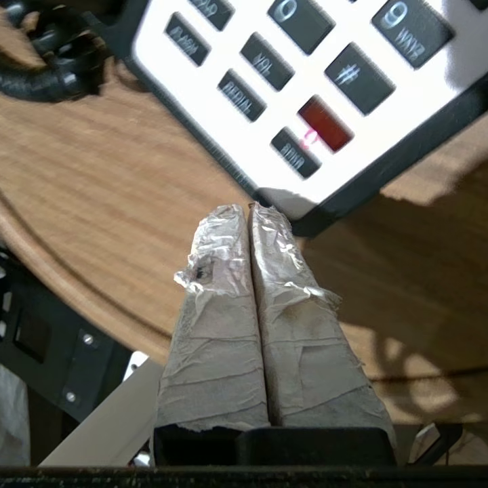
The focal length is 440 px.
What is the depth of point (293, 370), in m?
0.080
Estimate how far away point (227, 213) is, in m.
0.119
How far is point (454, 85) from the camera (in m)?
0.090
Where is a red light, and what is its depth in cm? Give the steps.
Position in the image: (333, 134)
Opposite edges: (305, 105), (345, 144)
Span in pixels = √((345 − 305)² + (144 − 105)²) = 56 px
Actual span ≈ 1.4 cm
Distance = focal length × actual span / span in pixels = 440 × 1.4 / 56 = 11.0 cm
